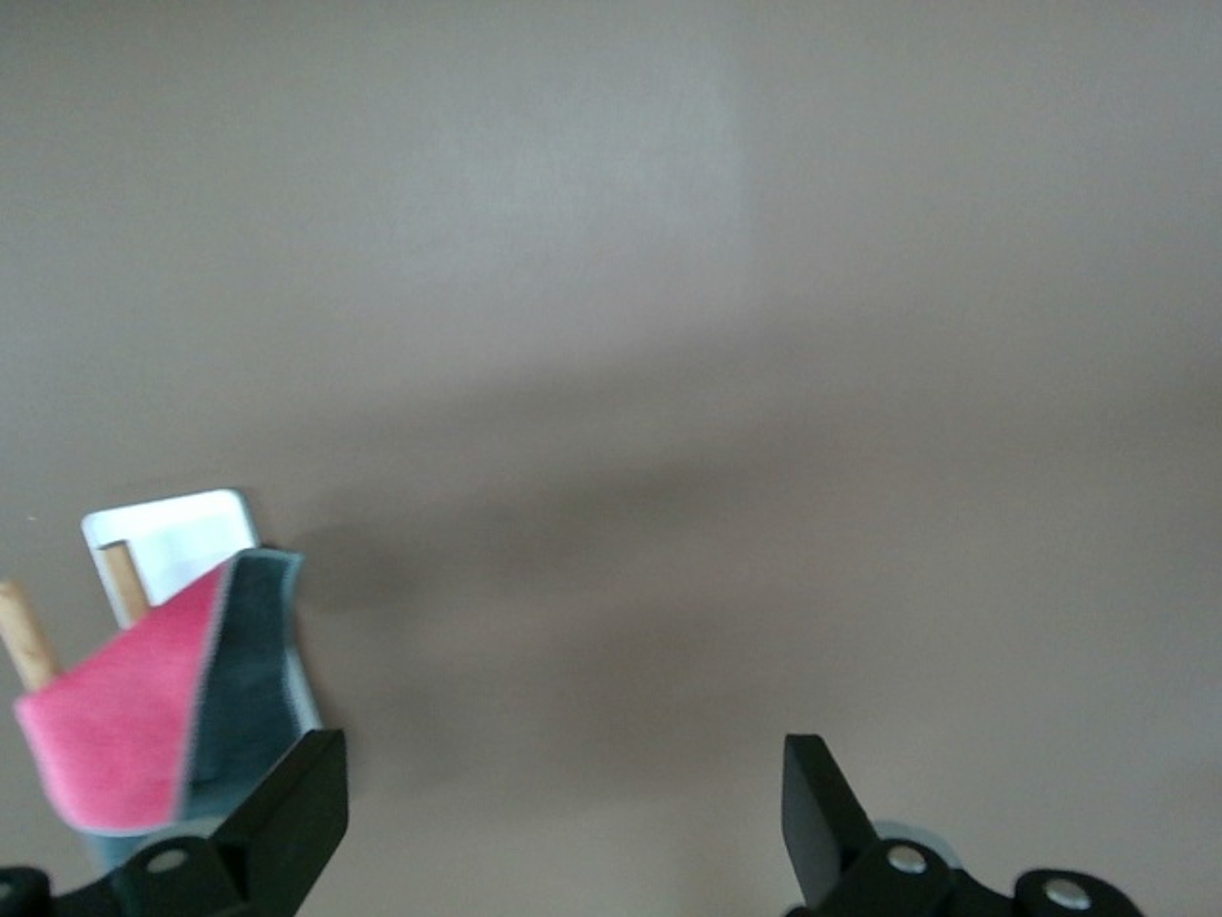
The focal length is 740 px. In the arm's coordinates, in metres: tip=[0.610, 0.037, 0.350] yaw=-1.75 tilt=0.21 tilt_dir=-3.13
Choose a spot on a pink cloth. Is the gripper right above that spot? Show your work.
Pink cloth: at (107, 726)
Spot straight below the gripper: (579, 408)
Gap right in the picture ~ -0.274 m
Gap up in the picture ~ -0.150 m
Picture right, in the arm's axes = (cos(yaw), sin(yaw)) = (cos(-1.75), sin(-1.75)) = (-0.178, -0.984)
Picture up, in the arm's axes = (-sin(yaw), cos(yaw)) = (0.984, -0.178)
Move = gap right * picture right + gap up * picture up = -0.274 * (-0.178, -0.984) + (-0.150) * (0.984, -0.178) = (-0.099, 0.296) m
Target = tip + move = (0.610, 0.037) + (-0.099, 0.296) = (0.511, 0.333) m
Distance to move = sqrt((-0.099)**2 + 0.296**2) = 0.312 m
Lined up (within 0.02 m)? 0.312 >= 0.02, so no
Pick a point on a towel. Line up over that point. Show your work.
Towel: at (159, 734)
Spot straight below the gripper: (579, 408)
Gap right in the picture ~ -0.251 m
Gap up in the picture ~ -0.162 m
Picture right, in the arm's axes = (cos(yaw), sin(yaw)) = (cos(-1.75), sin(-1.75)) = (-0.178, -0.984)
Picture up, in the arm's axes = (-sin(yaw), cos(yaw)) = (0.984, -0.178)
Move = gap right * picture right + gap up * picture up = -0.251 * (-0.178, -0.984) + (-0.162) * (0.984, -0.178) = (-0.115, 0.276) m
Target = tip + move = (0.610, 0.037) + (-0.115, 0.276) = (0.495, 0.313) m
Distance to move = sqrt((-0.115)**2 + 0.276**2) = 0.299 m
Lined up already (within 0.02 m)? 0.299 >= 0.02, so no
